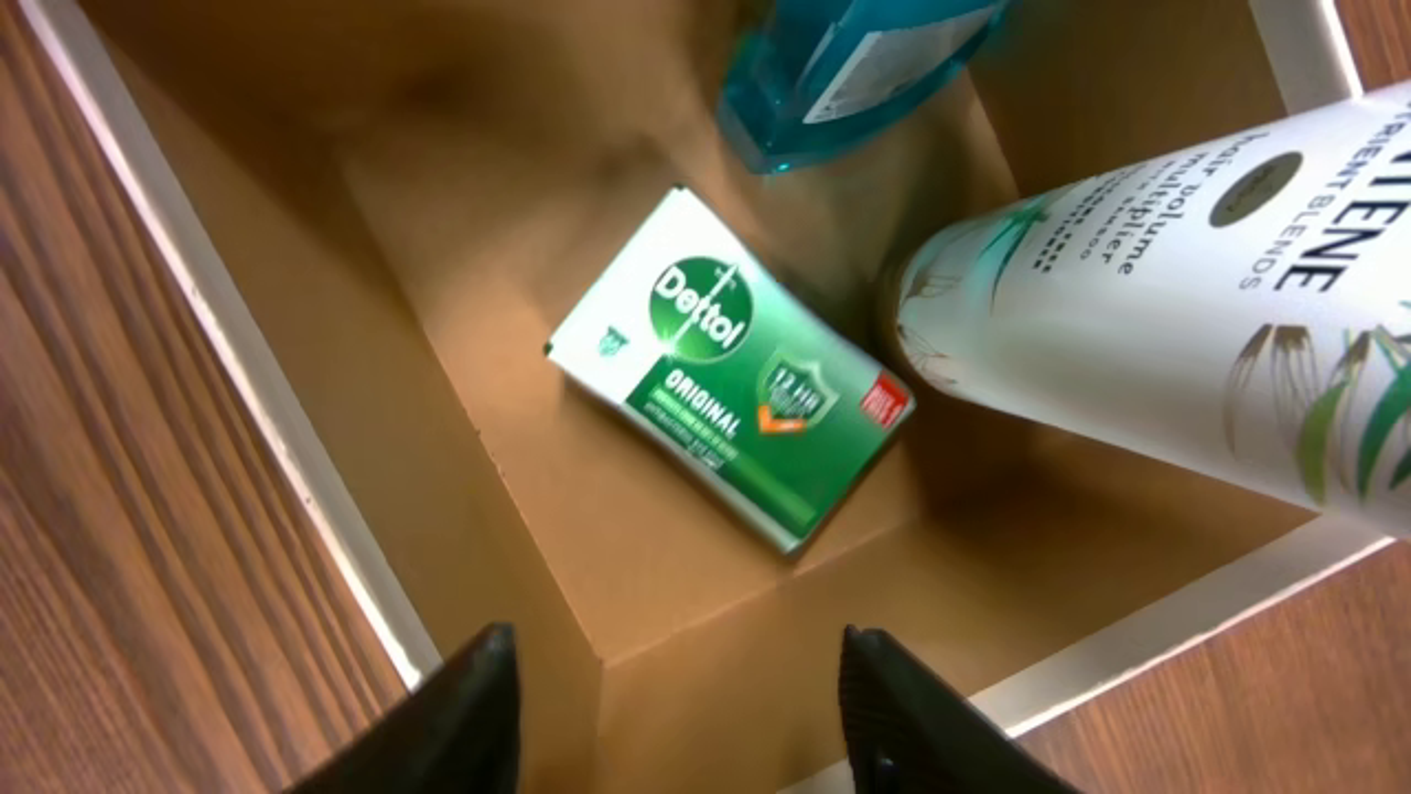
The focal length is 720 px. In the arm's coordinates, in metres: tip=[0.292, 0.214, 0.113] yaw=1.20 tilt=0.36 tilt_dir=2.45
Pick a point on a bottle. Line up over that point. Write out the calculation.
Bottle: at (1162, 309)
Where the gripper would land: (653, 473)
Error right in the image ≈ 0.064 m
Error up in the image ≈ 0.046 m
Image right, in the arm's axes = (cos(yaw), sin(yaw)) = (cos(1.20), sin(1.20)) = (0.362, 0.932)
Image up, in the arm's axes = (-sin(yaw), cos(yaw)) = (-0.932, 0.362)
Move = error right · image right + error up · image up = 0.064 · (0.362, 0.932) + 0.046 · (-0.932, 0.362) = (-0.020, 0.076) m
Goal = tip + move = (0.292, 0.214) + (-0.020, 0.076) = (0.272, 0.290) m
Length of the move = √((-0.020)² + 0.076²) = 0.079 m
Lined up to begin with (within 0.02 m)? 0.079 ≥ 0.02, so no
